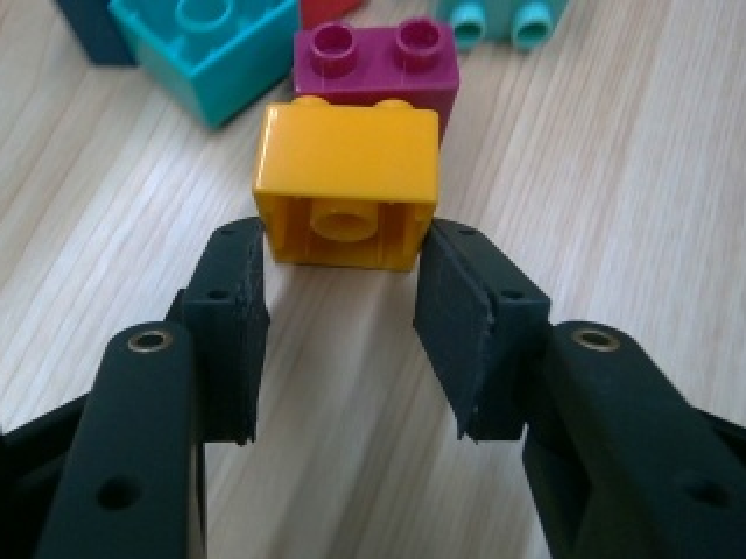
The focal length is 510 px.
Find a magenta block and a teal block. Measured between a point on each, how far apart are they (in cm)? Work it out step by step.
Magenta block: pixel (362, 66), depth ≈ 9.9 cm
Teal block: pixel (210, 45), depth ≈ 11.3 cm
Offset across the image ≈ 3.4 cm
Depth offset = 11.3 − 9.9 = 1.4 cm
Distance = √(offset across the image² + depth offset²) = √(3.4² + 1.4²) = 3.7 cm
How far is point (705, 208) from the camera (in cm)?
11.5
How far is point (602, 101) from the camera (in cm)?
12.6
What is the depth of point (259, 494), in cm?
10.1
